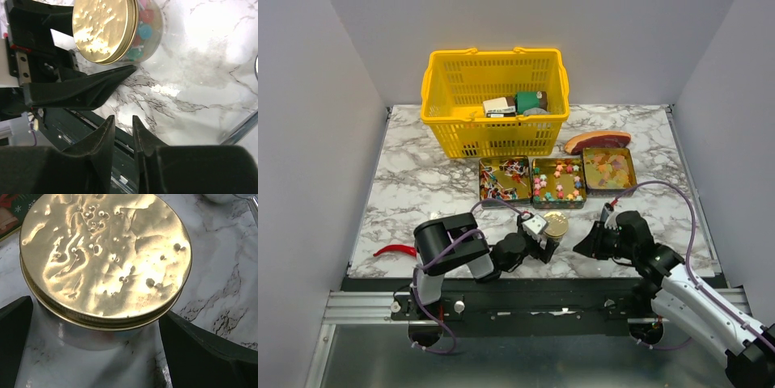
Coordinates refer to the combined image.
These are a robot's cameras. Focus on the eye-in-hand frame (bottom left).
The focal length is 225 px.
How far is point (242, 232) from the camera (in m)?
0.211
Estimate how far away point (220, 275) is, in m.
0.186
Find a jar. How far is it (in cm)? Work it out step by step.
Pixel: (104, 249)
Edge pixels: (22, 226), (185, 281)
Span in the image = sqrt((185 - 22)**2 + (281 - 226)**2) = 172 px
True span ~ 7.8 cm
Distance = focal length * true span / span in the image = 225 * 7.8 / 172 = 10.2 cm
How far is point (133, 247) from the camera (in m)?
0.105
